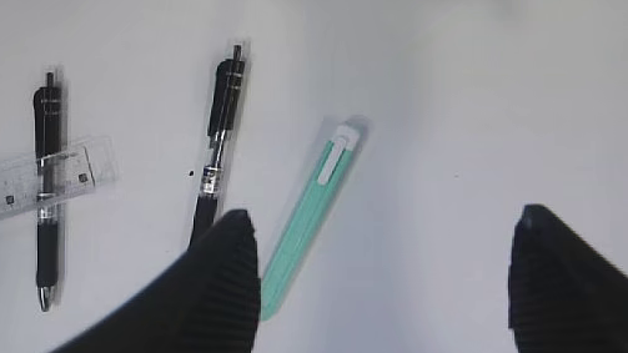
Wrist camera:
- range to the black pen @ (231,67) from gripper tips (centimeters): 26.4
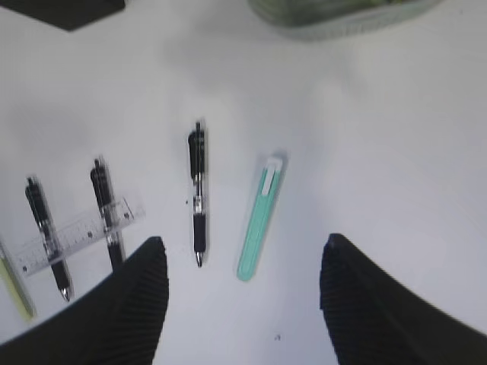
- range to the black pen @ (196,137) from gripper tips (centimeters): 24.7
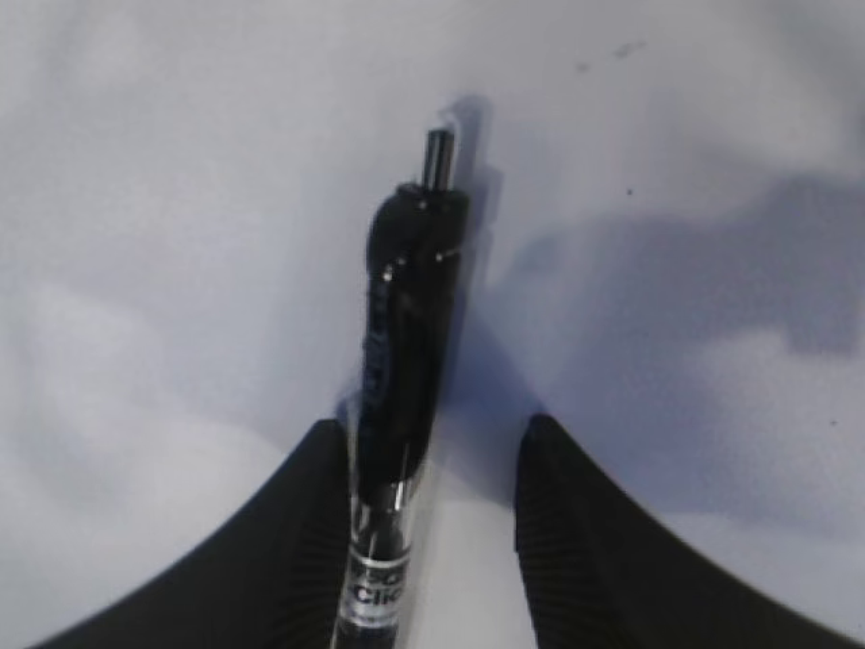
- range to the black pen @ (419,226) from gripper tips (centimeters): 4.3
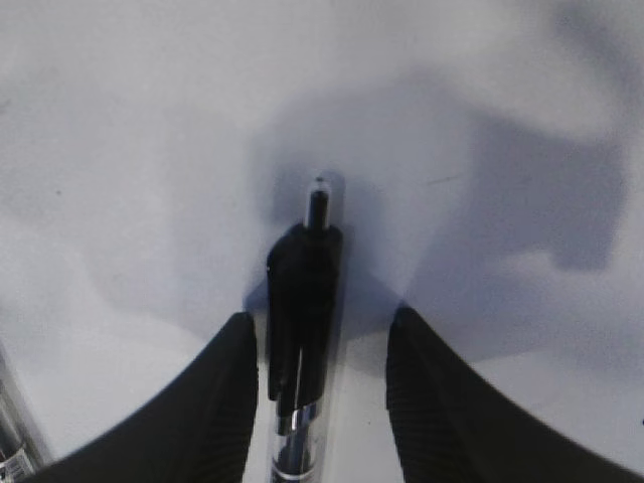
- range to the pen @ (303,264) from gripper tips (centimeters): 2.7
